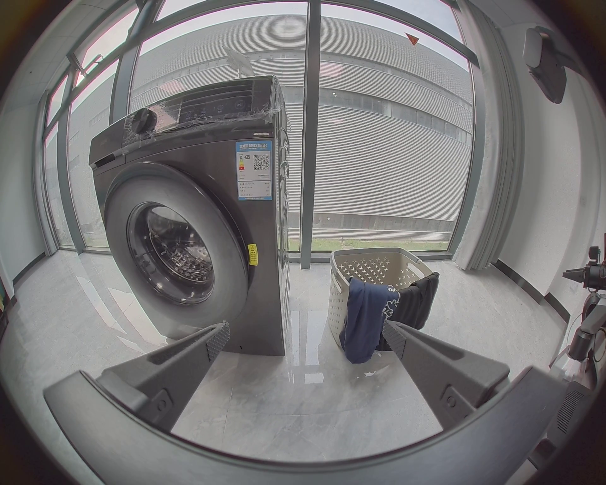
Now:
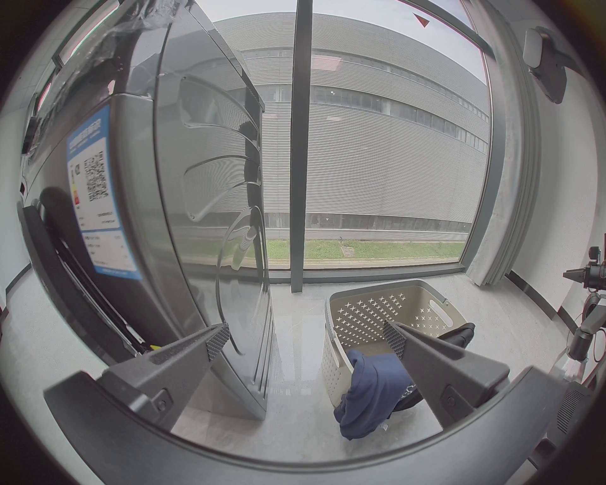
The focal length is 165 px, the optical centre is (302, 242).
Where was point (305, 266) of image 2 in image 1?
[312, 250]
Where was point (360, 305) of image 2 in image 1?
[355, 263]
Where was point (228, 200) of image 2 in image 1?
[284, 183]
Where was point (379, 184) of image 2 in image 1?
[371, 182]
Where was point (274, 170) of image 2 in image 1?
[289, 170]
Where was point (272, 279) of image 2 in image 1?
[285, 259]
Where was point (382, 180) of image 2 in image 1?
[374, 178]
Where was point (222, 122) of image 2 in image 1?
[284, 145]
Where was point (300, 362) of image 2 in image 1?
[310, 316]
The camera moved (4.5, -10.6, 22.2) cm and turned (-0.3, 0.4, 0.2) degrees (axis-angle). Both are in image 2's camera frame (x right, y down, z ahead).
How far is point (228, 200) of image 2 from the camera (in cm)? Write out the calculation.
Match in image 1: (284, 183)
Lens distortion: small
Corrected for the turn = (284, 183) rotated by (0.3, -0.4, -0.2) degrees = (283, 182)
Disparity in x = 283 - 228 = 55 px
Pixels from centre = 283 - 302 = -19 px
Depth = (focal length × move right - pixels from centre × move ahead) / disparity = (165 × 4.5 - (-19) × 22.2) / 55 = (742.5 - (-421.8)) / 55 = 1164.3 / 55 = 21.2 cm
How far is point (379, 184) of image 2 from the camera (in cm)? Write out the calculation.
Match in image 1: (371, 182)
Lens distortion: too large to triangulate
Estimated depth ≈ 83.7 cm
